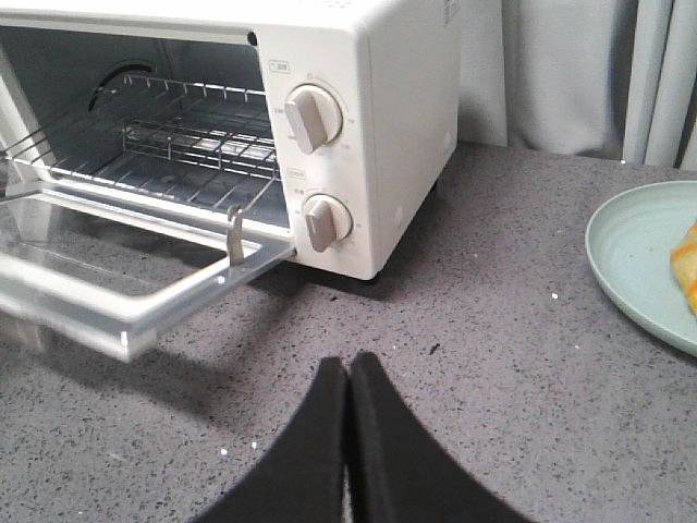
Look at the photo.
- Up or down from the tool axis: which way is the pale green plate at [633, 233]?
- Down.
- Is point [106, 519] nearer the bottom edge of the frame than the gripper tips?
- Yes.
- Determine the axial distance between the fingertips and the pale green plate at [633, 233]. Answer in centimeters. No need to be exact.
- Around 31cm.
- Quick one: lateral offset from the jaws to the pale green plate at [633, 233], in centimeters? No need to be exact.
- Right by 23cm.
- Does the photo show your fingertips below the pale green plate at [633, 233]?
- Yes.
